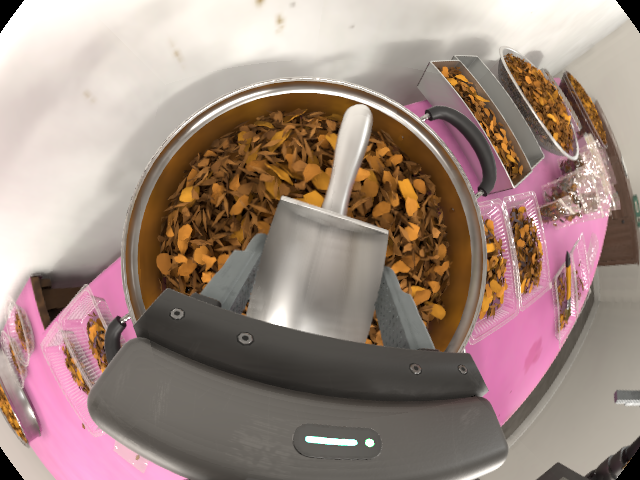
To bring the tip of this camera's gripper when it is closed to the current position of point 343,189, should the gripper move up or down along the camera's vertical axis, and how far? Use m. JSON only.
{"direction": "up", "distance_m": 0.047}

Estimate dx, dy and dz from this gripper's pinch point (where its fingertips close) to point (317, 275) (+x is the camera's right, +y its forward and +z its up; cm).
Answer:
(-0.4, 0.7, -0.9)

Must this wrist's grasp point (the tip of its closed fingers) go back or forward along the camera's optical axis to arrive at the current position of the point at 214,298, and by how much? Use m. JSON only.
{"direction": "back", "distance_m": 0.072}

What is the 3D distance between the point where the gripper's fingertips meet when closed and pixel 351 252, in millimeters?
22

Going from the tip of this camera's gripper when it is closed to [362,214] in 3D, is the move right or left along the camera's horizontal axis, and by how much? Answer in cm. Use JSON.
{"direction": "right", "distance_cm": 3.8}

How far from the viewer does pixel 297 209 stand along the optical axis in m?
0.139

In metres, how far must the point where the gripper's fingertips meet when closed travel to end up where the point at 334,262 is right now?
0.011

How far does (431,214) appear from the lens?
241mm

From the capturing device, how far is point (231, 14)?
0.521ft

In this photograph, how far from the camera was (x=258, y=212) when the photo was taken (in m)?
0.206

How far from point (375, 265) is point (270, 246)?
2.67 inches

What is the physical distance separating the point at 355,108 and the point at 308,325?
156mm

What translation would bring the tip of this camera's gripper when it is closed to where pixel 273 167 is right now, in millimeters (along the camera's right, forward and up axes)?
(-47, 61, 86)

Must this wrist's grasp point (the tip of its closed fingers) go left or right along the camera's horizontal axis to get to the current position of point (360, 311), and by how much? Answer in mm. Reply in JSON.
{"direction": "right", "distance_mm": 24}

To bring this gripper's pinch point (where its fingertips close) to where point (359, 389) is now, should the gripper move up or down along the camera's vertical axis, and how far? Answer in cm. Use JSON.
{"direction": "down", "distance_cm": 2.2}

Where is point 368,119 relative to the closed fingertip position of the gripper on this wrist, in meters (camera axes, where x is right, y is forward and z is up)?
(0.032, -0.010, 0.099)

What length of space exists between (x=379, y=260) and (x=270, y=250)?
0.226ft

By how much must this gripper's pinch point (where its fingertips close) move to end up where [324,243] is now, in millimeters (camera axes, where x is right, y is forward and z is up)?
(1, 10, 13)

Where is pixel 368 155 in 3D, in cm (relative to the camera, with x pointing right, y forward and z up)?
(5.2, 23.0, 9.0)

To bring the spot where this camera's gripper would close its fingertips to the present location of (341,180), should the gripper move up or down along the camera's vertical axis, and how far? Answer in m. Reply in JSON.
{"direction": "up", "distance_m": 0.053}
